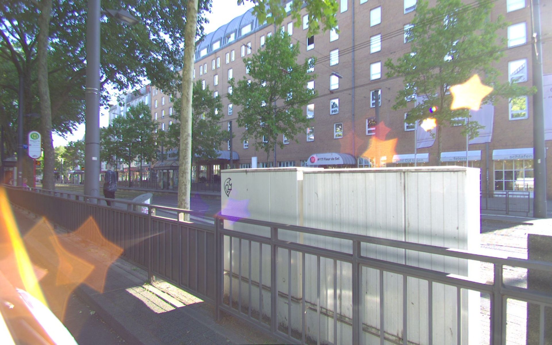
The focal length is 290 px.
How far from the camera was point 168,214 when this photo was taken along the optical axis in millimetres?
10980

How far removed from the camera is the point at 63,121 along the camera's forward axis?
36.7m

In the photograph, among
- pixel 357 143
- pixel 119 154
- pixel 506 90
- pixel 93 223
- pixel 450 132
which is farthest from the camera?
pixel 119 154

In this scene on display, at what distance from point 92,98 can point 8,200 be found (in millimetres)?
14310

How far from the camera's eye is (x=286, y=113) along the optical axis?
19735 mm

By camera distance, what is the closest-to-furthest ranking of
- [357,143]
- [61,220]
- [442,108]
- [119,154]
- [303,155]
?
1. [61,220]
2. [442,108]
3. [357,143]
4. [303,155]
5. [119,154]

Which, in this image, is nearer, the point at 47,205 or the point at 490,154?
the point at 47,205

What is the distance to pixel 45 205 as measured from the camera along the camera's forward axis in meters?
8.25

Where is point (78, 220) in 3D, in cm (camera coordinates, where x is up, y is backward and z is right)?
(-97, -593, -399)

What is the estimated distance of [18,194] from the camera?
39.8 feet

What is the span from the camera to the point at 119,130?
45.1m

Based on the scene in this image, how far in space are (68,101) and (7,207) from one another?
338 inches

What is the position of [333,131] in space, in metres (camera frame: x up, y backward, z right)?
(4.40, -32.74, 7.05)

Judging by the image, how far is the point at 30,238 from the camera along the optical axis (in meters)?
6.58

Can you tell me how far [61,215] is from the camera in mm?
6989

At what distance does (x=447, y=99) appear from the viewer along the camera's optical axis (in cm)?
1387

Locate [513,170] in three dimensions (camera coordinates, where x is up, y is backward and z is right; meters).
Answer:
(0.11, -22.09, 18.61)

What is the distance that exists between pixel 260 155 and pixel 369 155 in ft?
52.8

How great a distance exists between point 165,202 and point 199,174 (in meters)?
33.1

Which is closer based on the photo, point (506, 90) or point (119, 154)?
point (506, 90)

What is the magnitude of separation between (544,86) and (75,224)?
16611 millimetres

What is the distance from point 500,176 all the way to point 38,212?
113 feet
